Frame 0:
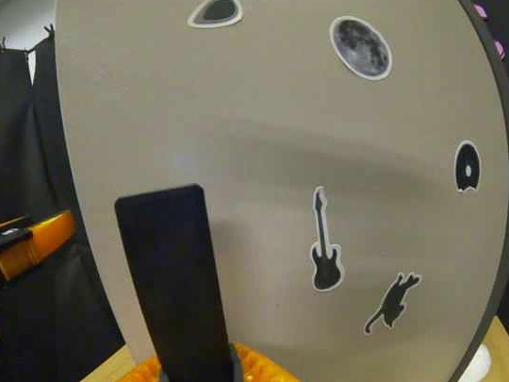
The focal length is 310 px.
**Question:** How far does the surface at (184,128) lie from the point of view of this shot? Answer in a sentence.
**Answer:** In this image, the depth of the surface at (184,128) is roughly 13 cm.

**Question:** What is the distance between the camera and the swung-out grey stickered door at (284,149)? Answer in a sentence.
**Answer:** The swung-out grey stickered door at (284,149) sits 14 cm from the camera.

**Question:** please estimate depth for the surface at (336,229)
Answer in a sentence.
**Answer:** The scene depth at the surface at (336,229) is 15 cm.

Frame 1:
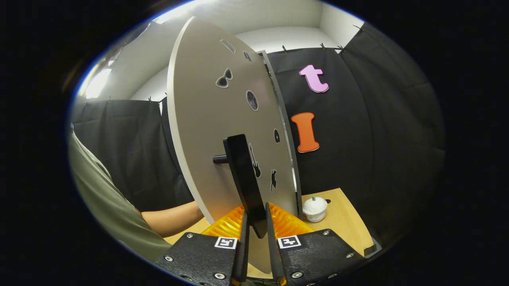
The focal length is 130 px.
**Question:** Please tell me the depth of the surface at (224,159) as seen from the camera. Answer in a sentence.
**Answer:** The surface at (224,159) appears at a camera distance of 9 cm.

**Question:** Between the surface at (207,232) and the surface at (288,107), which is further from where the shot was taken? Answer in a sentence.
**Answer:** Depth comparison of the surface at (288,107) and the surface at (207,232): the farther is the surface at (288,107).

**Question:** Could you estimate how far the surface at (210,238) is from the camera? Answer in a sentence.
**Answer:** Measured from the camera, the surface at (210,238) is 5 cm away.

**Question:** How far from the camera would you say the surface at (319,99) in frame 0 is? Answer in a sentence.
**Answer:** The scene depth at the surface at (319,99) in frame 0 is 14 cm.

